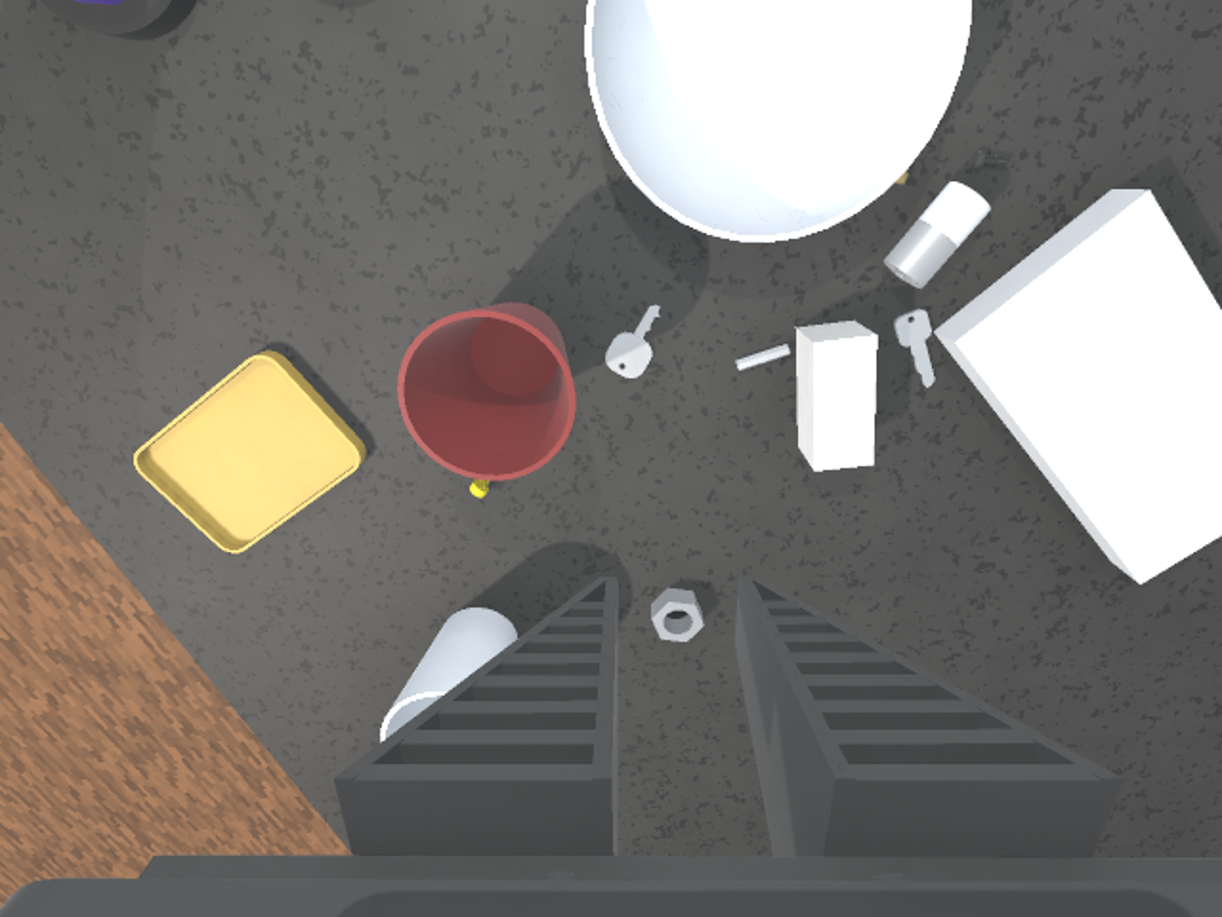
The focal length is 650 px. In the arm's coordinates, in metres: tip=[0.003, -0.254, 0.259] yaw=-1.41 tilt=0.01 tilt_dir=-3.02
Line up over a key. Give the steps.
Key: pixel (632, 348)
Where the gripper would land: (640, 320)
Gap right in the image ~ -0.005 m
Gap up in the image ~ -0.016 m
Image right, in the arm's axes = (cos(yaw), sin(yaw)) = (cos(-1.41), sin(-1.41)) = (0.160, -0.987)
Image up, in the arm's axes = (-sin(yaw), cos(yaw)) = (0.987, 0.160)
Move = gap right * image right + gap up * image up = -0.005 * (0.160, -0.987) + (-0.016) * (0.987, 0.160) = (-0.017, 0.002) m
Target = tip + move = (0.003, -0.254) + (-0.017, 0.002) = (-0.014, -0.252) m
Distance to move = sqrt((-0.017)**2 + 0.002**2) = 0.017 m
Lined up to begin with (within 0.02 m)? 0.017 < 0.02, so yes
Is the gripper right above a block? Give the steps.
Block: pixel (837, 394)
Where the gripper would land: (640, 320)
Gap right in the image ~ 0.109 m
Gap up in the image ~ -0.035 m
Image right, in the arm's axes = (cos(yaw), sin(yaw)) = (cos(-1.41), sin(-1.41)) = (0.160, -0.987)
Image up, in the arm's axes = (-sin(yaw), cos(yaw)) = (0.987, 0.160)
Move = gap right * image right + gap up * image up = 0.109 * (0.160, -0.987) + (-0.035) * (0.987, 0.160) = (-0.017, -0.113) m
Target = tip + move = (0.003, -0.254) + (-0.017, -0.113) = (-0.014, -0.367) m
Distance to move = sqrt((-0.017)**2 + (-0.113)**2) = 0.114 m
Lined up (within 0.02 m)? 0.114 >= 0.02, so no
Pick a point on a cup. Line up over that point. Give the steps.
Cup: pixel (489, 390)
Where the gripper would land: (640, 320)
Gap right in the image ~ -0.093 m
Gap up in the image ~ -0.040 m
Image right, in the arm's axes = (cos(yaw), sin(yaw)) = (cos(-1.41), sin(-1.41)) = (0.160, -0.987)
Image up, in the arm's axes = (-sin(yaw), cos(yaw)) = (0.987, 0.160)
Move = gap right * image right + gap up * image up = -0.093 * (0.160, -0.987) + (-0.040) * (0.987, 0.160) = (-0.054, 0.085) m
Target = tip + move = (0.003, -0.254) + (-0.054, 0.085) = (-0.051, -0.169) m
Distance to move = sqrt((-0.054)**2 + 0.085**2) = 0.101 m
Lined up to begin with (within 0.02 m)? 0.101 >= 0.02, so no
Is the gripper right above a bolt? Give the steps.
Bolt: pixel (480, 488)
Where the gripper would land: (640, 320)
Gap right in the image ~ -0.104 m
Gap up in the image ~ -0.106 m
Image right, in the arm's axes = (cos(yaw), sin(yaw)) = (cos(-1.41), sin(-1.41)) = (0.160, -0.987)
Image up, in the arm's axes = (-sin(yaw), cos(yaw)) = (0.987, 0.160)
Move = gap right * image right + gap up * image up = -0.104 * (0.160, -0.987) + (-0.106) * (0.987, 0.160) = (-0.121, 0.086) m
Target = tip + move = (0.003, -0.254) + (-0.121, 0.086) = (-0.118, -0.168) m
Distance to move = sqrt((-0.121)**2 + 0.086**2) = 0.148 m
Lined up (within 0.02 m)? 0.148 >= 0.02, so no
